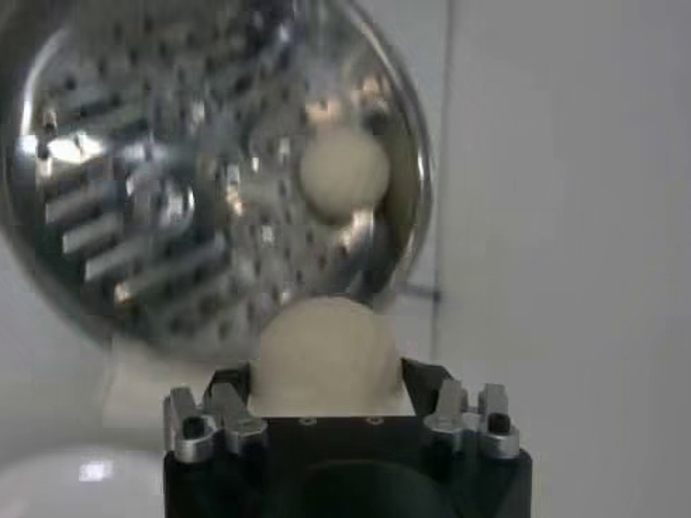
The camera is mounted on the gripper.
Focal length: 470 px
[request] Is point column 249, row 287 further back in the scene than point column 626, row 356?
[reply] No.
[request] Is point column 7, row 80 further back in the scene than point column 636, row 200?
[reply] No.
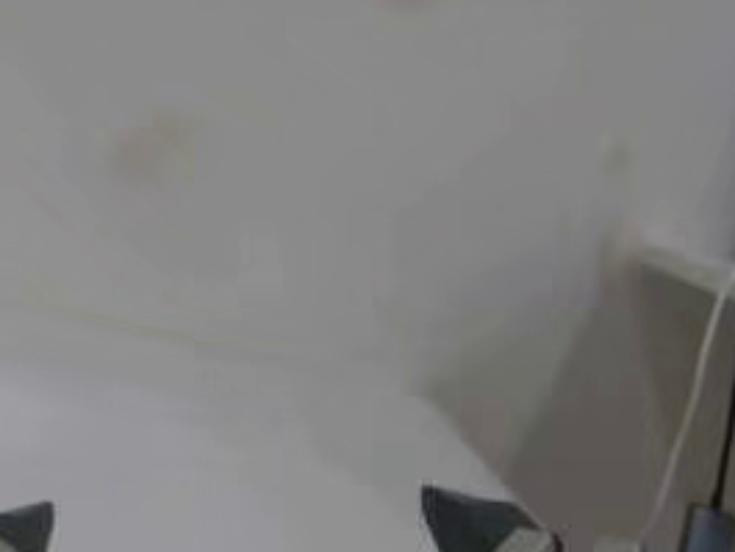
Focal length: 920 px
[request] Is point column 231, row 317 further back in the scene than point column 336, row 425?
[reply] Yes.
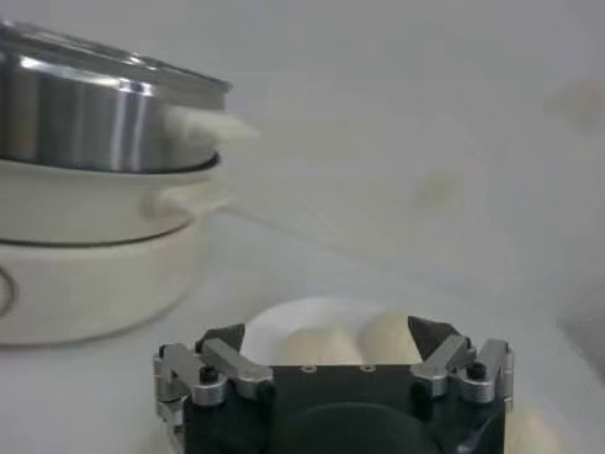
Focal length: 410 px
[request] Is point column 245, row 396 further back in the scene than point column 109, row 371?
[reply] No.
